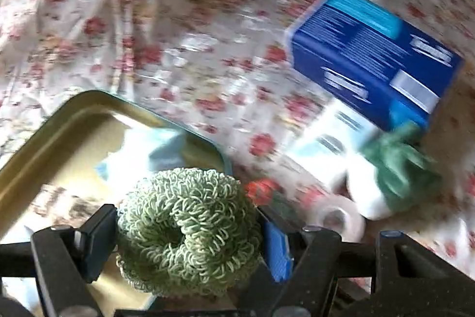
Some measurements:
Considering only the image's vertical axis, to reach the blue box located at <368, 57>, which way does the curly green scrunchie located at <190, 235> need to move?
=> Up.
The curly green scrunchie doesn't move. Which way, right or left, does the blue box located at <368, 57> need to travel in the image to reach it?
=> Left.
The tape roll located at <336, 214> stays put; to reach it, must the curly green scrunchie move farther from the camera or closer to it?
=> Farther.
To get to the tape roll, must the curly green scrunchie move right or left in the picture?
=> Right.
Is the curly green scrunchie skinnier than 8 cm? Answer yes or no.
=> Yes.
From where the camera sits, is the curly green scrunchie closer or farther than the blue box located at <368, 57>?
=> Closer.
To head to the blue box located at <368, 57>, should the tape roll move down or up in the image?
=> Up.
